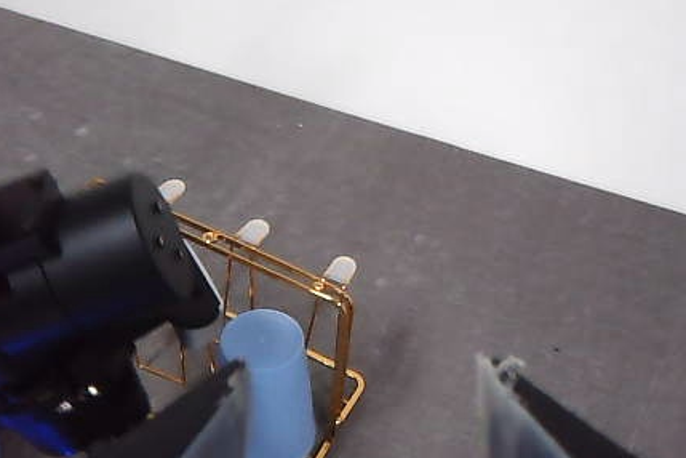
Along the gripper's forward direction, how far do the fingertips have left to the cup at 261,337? Roughly 12.6 inches
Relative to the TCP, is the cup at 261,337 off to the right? Nope
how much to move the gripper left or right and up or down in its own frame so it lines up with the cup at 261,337 Left by 3.1 inches, down by 6.4 inches
